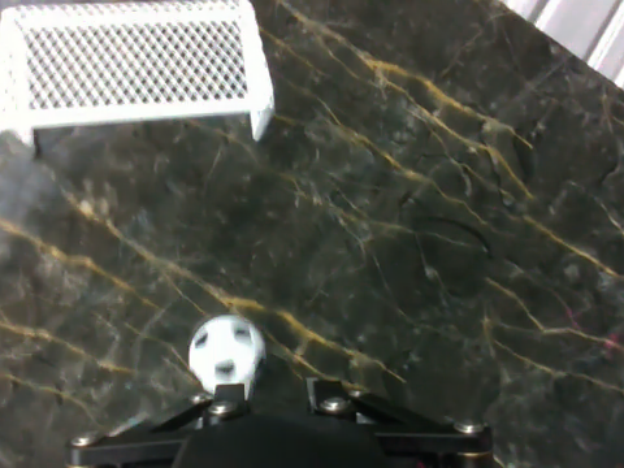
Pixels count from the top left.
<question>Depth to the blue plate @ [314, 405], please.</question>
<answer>blue plate not visible</answer>
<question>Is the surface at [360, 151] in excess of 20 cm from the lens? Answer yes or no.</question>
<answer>yes</answer>
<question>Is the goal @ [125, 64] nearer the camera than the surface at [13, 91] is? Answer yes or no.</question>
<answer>no</answer>
